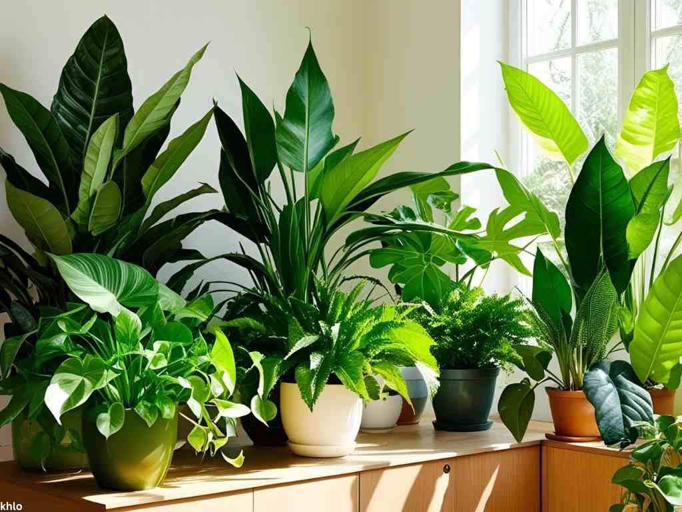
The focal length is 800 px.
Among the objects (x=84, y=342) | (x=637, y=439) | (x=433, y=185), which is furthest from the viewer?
(x=433, y=185)

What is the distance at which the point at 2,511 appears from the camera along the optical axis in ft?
5.10

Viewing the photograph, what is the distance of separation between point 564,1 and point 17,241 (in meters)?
1.81

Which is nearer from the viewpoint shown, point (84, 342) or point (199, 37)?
point (84, 342)

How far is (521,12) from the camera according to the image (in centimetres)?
268

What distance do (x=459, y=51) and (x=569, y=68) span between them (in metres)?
0.36

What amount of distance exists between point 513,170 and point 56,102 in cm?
149

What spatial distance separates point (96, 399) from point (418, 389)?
1012 mm

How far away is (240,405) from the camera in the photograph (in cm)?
150

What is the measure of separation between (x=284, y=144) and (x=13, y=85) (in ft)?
2.41

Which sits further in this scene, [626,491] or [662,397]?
[662,397]

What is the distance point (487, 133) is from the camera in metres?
2.62

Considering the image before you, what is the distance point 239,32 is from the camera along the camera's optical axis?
2.45 m

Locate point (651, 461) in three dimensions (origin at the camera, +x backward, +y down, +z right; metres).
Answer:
(-1.56, 0.40, 0.60)

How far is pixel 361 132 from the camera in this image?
2811 millimetres

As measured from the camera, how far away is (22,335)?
60.0 inches

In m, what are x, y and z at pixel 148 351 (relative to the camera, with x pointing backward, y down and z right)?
(-1.42, 0.17, -0.34)

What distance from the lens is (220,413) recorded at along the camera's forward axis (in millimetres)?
1468

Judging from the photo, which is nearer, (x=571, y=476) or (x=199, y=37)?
(x=571, y=476)

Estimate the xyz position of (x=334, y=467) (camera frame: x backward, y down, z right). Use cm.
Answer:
(-164, 43, -1)

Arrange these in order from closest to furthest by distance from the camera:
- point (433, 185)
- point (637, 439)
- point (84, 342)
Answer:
point (84, 342) < point (637, 439) < point (433, 185)

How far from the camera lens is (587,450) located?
1.87 meters

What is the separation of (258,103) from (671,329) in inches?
41.9
